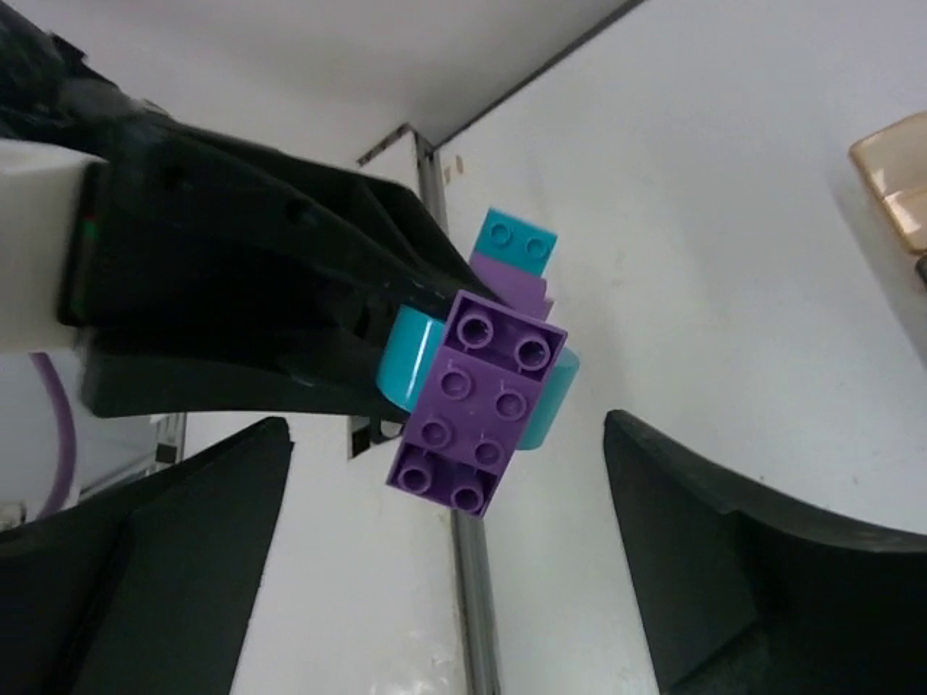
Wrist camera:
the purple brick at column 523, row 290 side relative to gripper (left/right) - right
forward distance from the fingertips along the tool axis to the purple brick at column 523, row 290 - 7 centimeters
